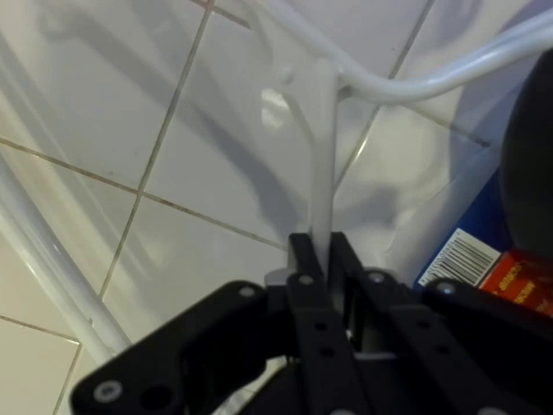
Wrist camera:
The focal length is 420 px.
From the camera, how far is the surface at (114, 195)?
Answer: 25.0cm.
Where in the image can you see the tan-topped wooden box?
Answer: I don't see the tan-topped wooden box anywhere in the frame.
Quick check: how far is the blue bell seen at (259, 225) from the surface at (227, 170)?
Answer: I can't find the blue bell in this picture.
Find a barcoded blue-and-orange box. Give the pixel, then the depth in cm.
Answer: (495, 271), 25.2cm
